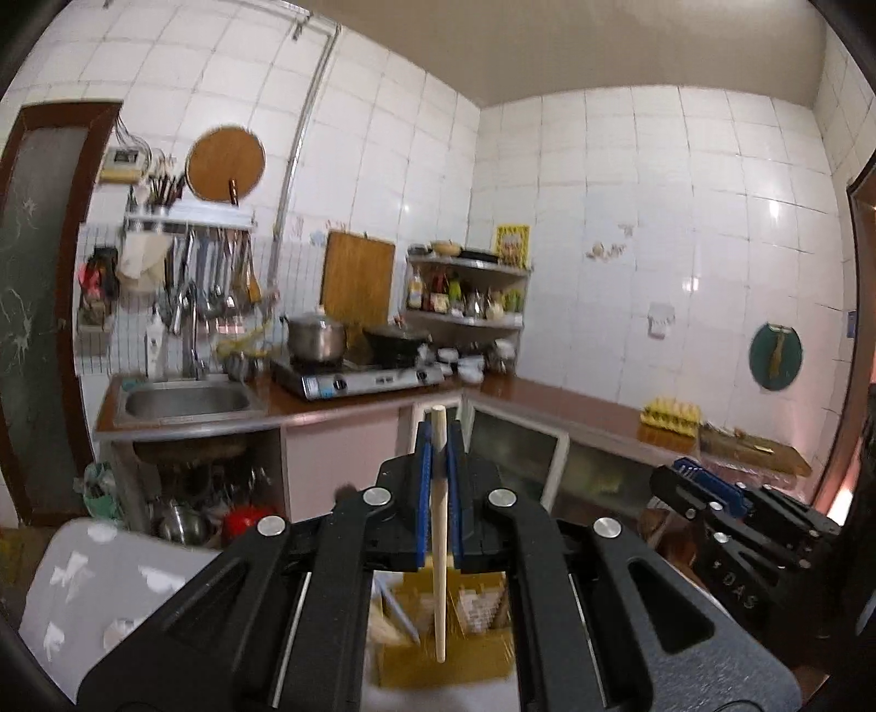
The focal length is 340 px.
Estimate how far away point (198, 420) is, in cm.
76.0
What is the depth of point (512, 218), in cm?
205.8
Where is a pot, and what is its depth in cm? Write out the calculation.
Location: (317, 339)
Opposite edges: (310, 314), (321, 363)
Size in pixels = sqrt((321 - 310)^2 + (363 - 314)^2) = 50 px
True size: about 19.1 cm
Depth = focal length * true size / size in pixels = 340 * 19.1 / 50 = 129.9 cm
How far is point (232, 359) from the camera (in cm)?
123.0
